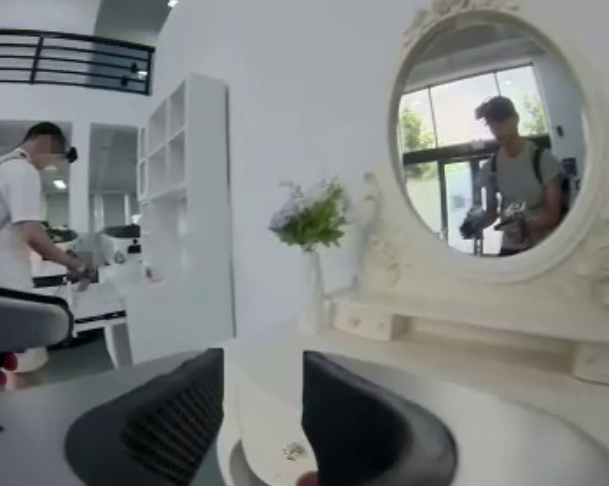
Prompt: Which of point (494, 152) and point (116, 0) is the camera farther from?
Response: point (116, 0)

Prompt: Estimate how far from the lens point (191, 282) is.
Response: 1.29 meters

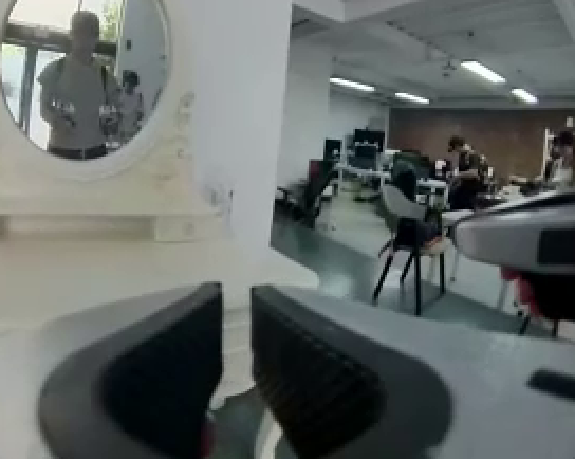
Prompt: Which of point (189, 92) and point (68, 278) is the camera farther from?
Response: point (189, 92)

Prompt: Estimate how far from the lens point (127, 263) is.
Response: 0.66 meters

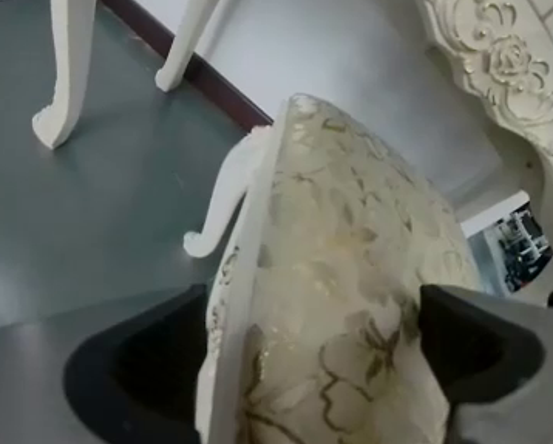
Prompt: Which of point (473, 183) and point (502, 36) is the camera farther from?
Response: point (473, 183)

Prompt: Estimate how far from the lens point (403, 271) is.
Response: 0.11 meters

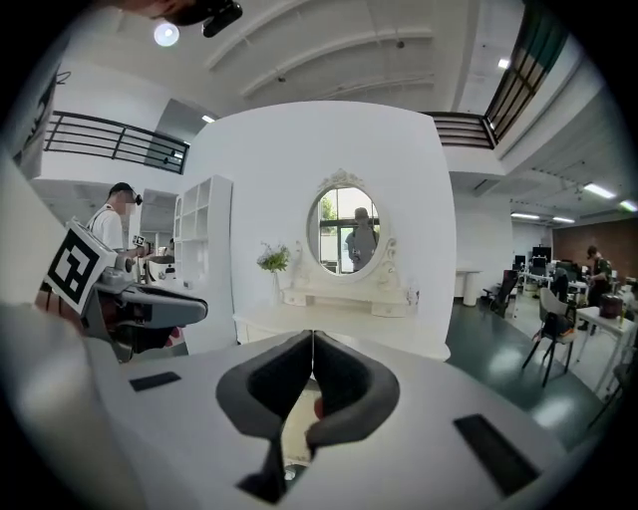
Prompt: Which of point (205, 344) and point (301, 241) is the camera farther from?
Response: point (205, 344)

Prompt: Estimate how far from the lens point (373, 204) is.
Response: 0.83 meters

